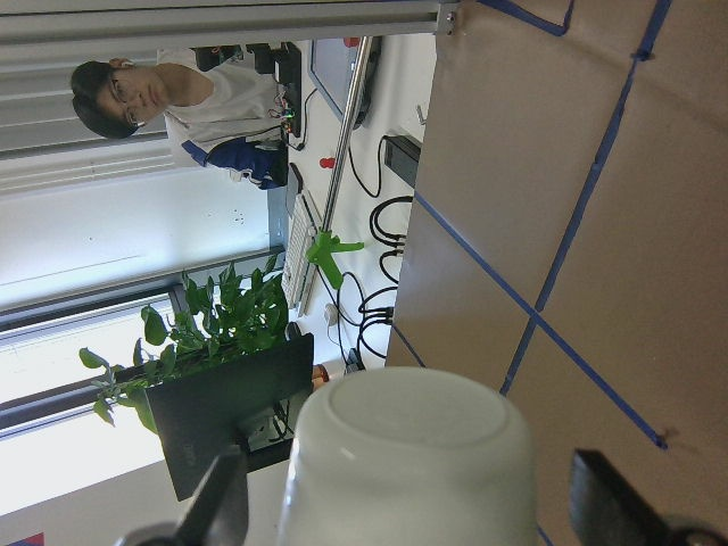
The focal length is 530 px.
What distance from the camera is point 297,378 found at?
1.097 m

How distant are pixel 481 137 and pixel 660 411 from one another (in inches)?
11.75

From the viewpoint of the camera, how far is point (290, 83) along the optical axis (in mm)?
1162

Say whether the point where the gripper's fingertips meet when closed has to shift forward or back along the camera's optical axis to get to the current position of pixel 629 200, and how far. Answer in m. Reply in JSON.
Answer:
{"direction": "forward", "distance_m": 0.241}

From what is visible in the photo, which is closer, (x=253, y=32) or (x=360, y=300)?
(x=253, y=32)

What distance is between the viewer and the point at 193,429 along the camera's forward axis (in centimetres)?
104.0

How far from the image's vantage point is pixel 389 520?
0.114m

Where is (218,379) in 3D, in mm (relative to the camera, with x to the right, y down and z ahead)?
(-272, 196, 977)

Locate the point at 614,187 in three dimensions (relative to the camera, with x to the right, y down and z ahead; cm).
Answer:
(19.2, -6.7, 41.0)

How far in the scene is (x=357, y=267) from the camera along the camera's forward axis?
3.612 ft

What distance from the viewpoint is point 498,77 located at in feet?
1.625

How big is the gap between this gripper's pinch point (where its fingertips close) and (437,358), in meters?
0.581

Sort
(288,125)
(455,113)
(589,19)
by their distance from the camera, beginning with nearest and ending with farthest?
(589,19) → (455,113) → (288,125)

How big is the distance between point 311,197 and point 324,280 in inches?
8.15

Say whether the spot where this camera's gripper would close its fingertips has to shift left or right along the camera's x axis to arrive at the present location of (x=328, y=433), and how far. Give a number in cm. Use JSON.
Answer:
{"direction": "left", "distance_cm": 2.1}

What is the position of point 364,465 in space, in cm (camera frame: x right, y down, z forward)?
(0.0, 4.3, 11.8)

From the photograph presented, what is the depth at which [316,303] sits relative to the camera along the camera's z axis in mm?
1416

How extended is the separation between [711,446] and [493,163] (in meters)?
0.306

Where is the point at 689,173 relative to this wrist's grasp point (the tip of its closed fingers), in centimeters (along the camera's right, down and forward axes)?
(20.5, -12.4, 19.4)

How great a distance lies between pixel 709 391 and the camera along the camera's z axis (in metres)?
0.379

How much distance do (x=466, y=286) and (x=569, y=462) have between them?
216mm

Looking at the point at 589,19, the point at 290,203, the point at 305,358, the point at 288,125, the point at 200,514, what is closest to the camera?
the point at 200,514

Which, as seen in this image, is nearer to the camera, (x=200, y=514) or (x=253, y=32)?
(x=200, y=514)

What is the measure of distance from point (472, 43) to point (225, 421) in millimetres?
856

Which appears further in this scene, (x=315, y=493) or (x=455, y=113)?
(x=455, y=113)

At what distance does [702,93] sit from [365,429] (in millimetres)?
336

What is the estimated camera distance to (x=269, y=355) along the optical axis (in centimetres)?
100.4
